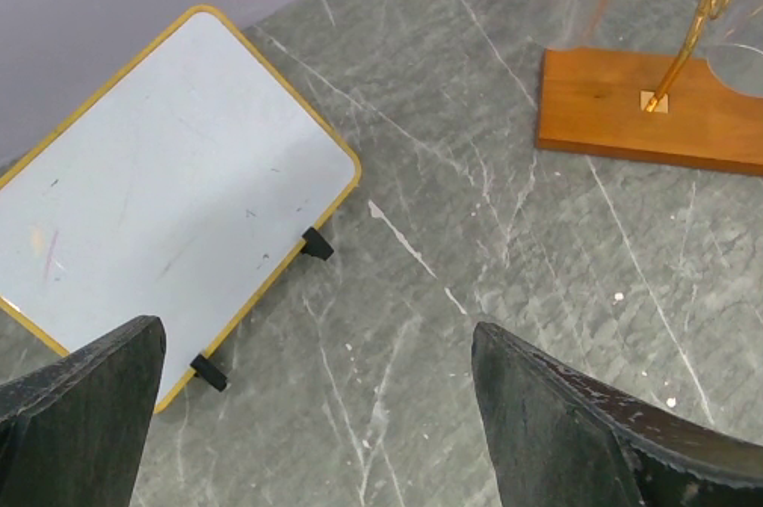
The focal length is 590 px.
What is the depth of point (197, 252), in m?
0.494
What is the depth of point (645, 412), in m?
0.090
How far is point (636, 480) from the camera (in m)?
0.072
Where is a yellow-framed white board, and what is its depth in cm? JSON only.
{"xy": [150, 196], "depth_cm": 48.3}
